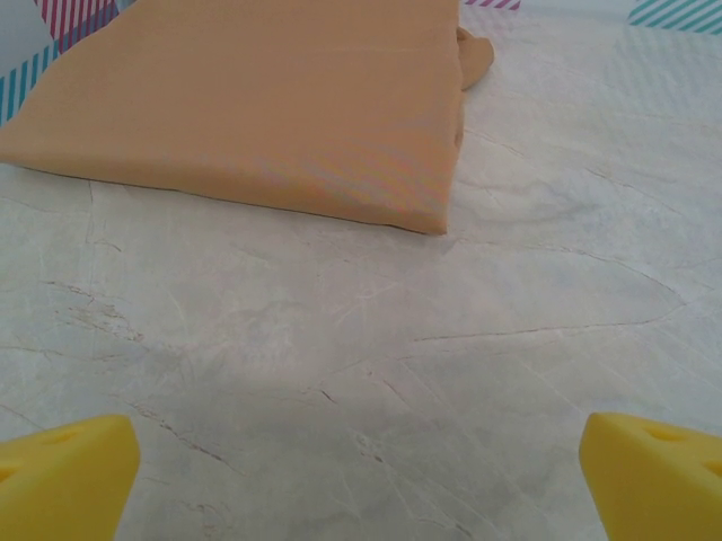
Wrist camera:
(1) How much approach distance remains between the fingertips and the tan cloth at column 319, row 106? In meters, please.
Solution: Estimated 0.174 meters.
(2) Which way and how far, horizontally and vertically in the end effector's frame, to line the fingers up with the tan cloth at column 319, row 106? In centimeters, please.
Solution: It's 1.8 centimeters left and 4.9 centimeters up in the gripper's frame.
